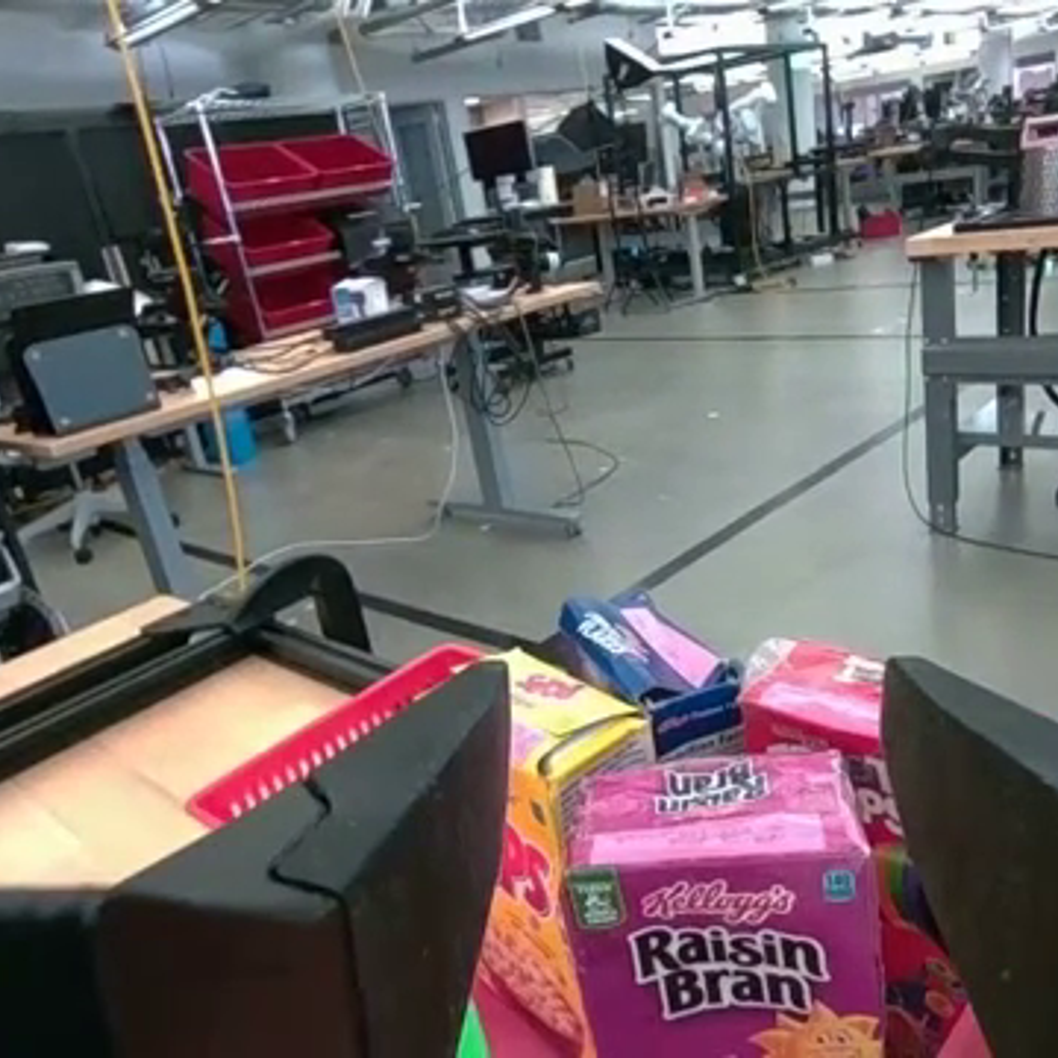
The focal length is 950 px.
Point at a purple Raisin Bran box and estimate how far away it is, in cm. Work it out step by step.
Location: (724, 912)
Opposite edges: (565, 905), (877, 905)
Size in pixels = 877 - 565 = 312 px
Real size: about 7.2 cm
Depth = focal length * real size / size in pixels = 950 * 7.2 / 312 = 21.9 cm
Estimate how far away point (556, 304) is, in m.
2.927
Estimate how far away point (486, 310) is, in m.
2.788
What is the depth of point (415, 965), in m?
0.071
